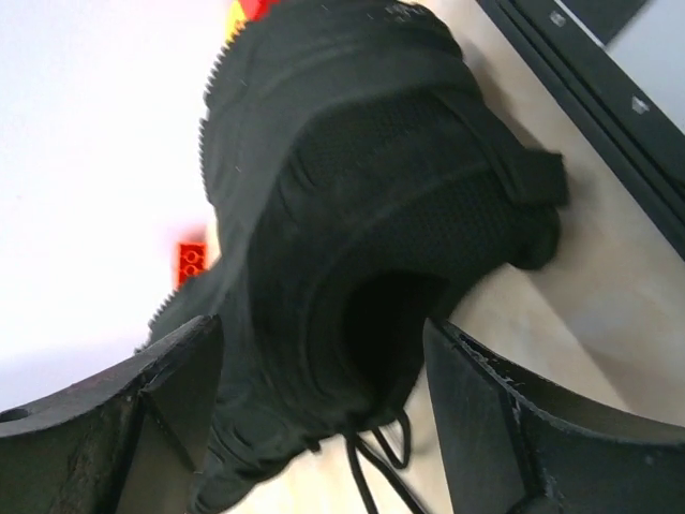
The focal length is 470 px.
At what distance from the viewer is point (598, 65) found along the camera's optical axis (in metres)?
0.120

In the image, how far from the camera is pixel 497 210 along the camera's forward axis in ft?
0.372

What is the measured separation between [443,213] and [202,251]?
0.453 metres

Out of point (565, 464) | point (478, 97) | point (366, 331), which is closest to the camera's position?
point (565, 464)

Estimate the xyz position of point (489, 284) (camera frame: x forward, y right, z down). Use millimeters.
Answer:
(176, 55, 10)

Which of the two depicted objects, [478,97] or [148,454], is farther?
[478,97]

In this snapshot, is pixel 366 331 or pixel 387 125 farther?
pixel 366 331

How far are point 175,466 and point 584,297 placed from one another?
0.124 metres

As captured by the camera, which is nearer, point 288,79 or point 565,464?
point 565,464

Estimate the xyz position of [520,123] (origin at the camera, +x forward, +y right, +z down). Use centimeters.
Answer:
(16.6, 6.3, -4.7)

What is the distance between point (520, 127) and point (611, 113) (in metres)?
0.050

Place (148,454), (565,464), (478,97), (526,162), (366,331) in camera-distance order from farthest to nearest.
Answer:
(366,331) > (478,97) > (526,162) > (148,454) > (565,464)

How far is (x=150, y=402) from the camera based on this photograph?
0.087 m

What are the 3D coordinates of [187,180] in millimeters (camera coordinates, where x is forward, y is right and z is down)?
(482, -163, -80)

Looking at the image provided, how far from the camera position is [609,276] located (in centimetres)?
13.7

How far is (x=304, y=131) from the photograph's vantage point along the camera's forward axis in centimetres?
13.5

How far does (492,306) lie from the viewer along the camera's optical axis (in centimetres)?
17.4

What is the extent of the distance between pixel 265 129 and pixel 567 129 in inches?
3.80

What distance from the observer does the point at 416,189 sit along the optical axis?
0.119m

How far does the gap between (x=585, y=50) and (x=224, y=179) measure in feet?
0.395

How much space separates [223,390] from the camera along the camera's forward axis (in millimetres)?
176

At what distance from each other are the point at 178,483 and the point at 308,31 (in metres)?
0.131

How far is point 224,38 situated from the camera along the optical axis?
0.386 m
